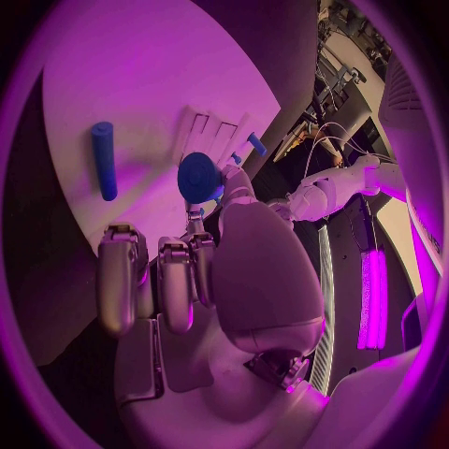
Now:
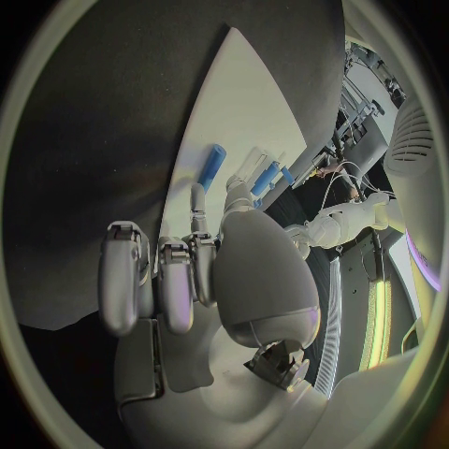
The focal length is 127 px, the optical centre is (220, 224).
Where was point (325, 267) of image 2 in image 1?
[313, 236]
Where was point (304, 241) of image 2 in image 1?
[287, 217]
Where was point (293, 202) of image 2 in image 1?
[275, 175]
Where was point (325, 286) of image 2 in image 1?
[315, 255]
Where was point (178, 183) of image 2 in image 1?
[78, 196]
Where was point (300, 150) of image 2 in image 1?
[272, 113]
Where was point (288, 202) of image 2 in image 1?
[270, 176]
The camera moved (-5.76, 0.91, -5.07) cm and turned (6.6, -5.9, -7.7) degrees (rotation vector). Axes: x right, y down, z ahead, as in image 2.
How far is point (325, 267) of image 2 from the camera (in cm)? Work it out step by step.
In image 1: (313, 236)
Lens distortion: too large to triangulate
Depth ≈ 216.1 cm
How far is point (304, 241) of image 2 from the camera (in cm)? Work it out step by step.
In image 1: (287, 217)
Lens distortion: too large to triangulate
Depth ≈ 38.8 cm
